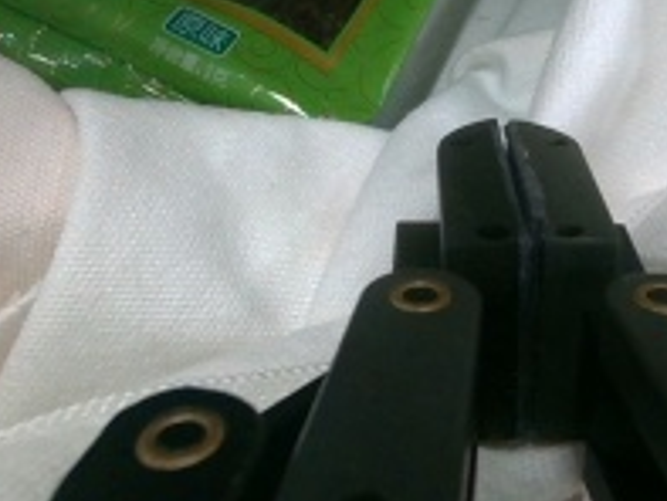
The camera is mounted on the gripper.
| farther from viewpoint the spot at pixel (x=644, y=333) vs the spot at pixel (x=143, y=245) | spot at pixel (x=143, y=245) |
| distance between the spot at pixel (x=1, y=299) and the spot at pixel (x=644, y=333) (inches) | 3.0 |
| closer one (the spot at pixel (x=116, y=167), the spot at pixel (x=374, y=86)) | spot at pixel (x=116, y=167) |
